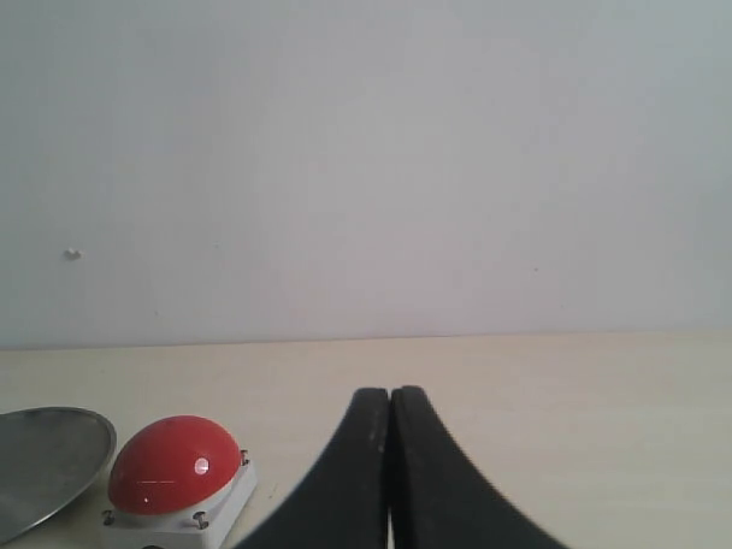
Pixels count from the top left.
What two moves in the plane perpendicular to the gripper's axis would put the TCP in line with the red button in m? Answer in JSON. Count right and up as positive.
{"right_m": -0.134, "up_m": -0.190}

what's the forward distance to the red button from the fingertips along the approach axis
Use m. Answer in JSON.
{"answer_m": 0.235}

